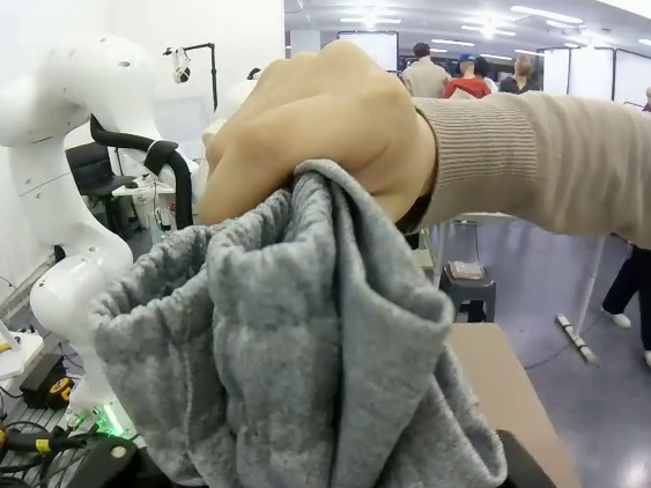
- Of pixel 313,17 and pixel 162,97, which has the smaller depth?
- Pixel 162,97 is nearer the lens.
- which is deeper pixel 467,0 or pixel 167,96
- Pixel 467,0 lies farther out.
- which one closer to camera, pixel 589,60 or pixel 520,76?
- Pixel 520,76, it seems.
